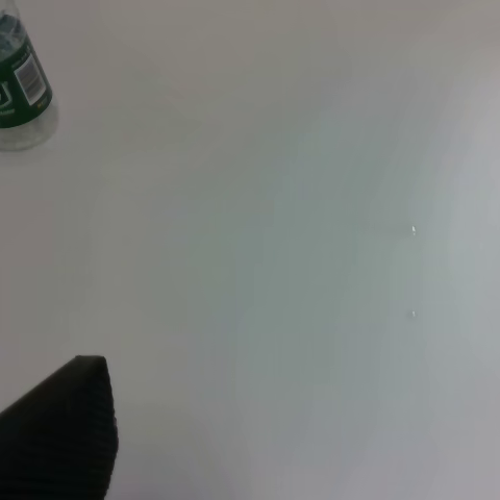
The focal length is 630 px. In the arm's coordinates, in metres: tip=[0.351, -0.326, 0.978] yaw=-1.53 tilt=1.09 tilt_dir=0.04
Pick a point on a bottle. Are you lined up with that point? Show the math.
Bottle: at (23, 115)
Spot straight below the gripper: below the image
Error right in the image ≈ -0.209 m
Error up in the image ≈ 0.303 m
Image right, in the arm's axes = (cos(yaw), sin(yaw)) = (cos(-1.53), sin(-1.53)) = (0.041, -0.999)
Image up, in the arm's axes = (-sin(yaw), cos(yaw)) = (0.999, 0.041)
Move = error right * image right + error up * image up = -0.209 * (0.041, -0.999) + 0.303 * (0.999, 0.041) = (0.294, 0.221) m
New position = tip + move = (0.351, -0.326) + (0.294, 0.221) = (0.645, -0.105) m
Distance to move = sqrt(0.294^2 + 0.221^2) = 0.368 m
Lined up (within 0.02 m)? 0.368 >= 0.02, so no
